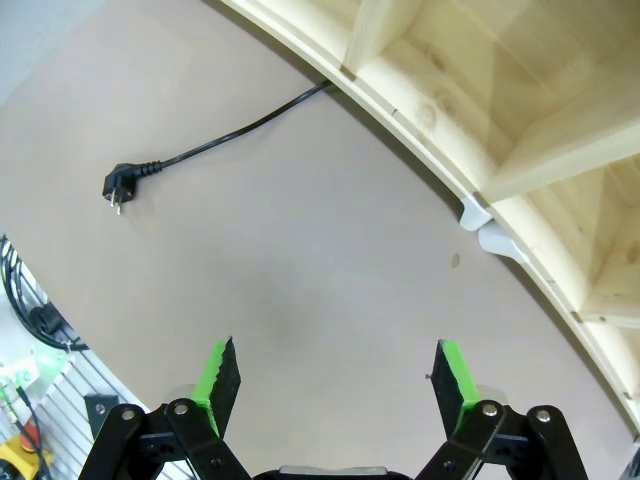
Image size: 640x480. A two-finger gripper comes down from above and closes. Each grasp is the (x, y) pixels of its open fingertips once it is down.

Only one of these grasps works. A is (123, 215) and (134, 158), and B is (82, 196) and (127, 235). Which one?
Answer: A

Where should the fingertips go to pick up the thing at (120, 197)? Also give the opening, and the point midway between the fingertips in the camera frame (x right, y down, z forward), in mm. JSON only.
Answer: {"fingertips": [[104, 164], [150, 203]], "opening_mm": 78, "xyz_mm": [-213, -72, 352]}

